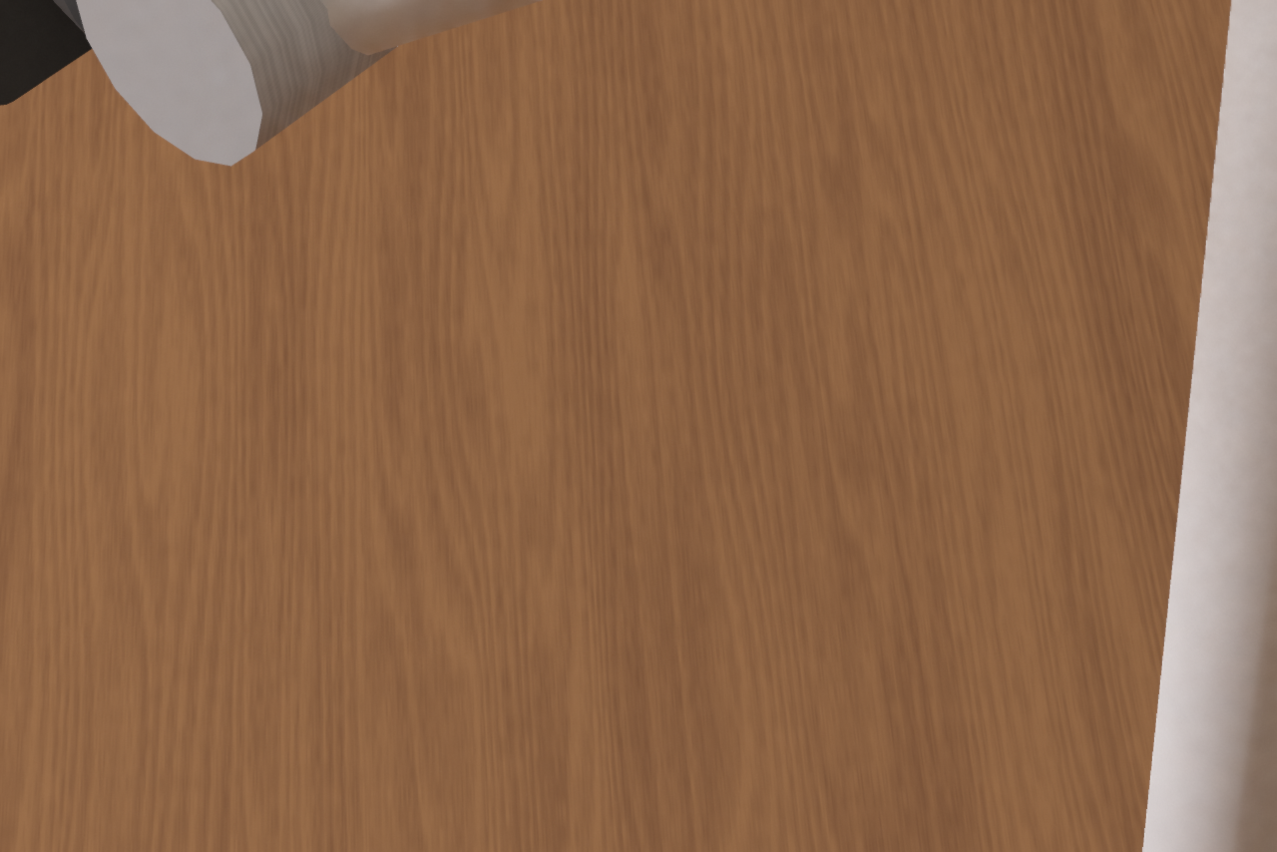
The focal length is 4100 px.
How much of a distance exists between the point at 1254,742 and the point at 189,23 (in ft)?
1.01

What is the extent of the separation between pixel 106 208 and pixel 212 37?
61.1 centimetres

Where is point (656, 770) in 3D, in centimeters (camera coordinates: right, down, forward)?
(0.6, 10.6, 125.6)

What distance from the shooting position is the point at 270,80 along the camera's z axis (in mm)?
815

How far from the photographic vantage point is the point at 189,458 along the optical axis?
4.391 ft

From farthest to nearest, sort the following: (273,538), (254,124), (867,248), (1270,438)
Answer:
(867,248)
(273,538)
(1270,438)
(254,124)

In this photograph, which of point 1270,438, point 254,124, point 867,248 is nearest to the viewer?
point 254,124

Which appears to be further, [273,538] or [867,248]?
[867,248]

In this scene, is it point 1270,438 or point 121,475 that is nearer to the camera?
point 1270,438

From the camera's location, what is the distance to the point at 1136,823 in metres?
1.25

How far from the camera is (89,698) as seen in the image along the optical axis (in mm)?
1270

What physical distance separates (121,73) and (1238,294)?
0.776 ft

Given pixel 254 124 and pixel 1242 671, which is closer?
pixel 254 124

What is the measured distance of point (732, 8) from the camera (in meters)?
1.49

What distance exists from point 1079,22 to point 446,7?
2.308 feet

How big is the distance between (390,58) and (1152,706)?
15.14 inches

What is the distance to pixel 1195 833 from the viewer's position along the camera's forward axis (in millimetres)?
976

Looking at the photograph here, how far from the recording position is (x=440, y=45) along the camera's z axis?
147.5 centimetres

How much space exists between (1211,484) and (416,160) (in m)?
0.58

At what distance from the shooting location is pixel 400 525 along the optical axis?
1321 millimetres

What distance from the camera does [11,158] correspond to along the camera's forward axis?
143.2cm

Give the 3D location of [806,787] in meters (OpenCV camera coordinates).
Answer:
(0.051, 0.111, 1.252)

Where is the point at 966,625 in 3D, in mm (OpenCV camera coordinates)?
(104, 63, 1297)
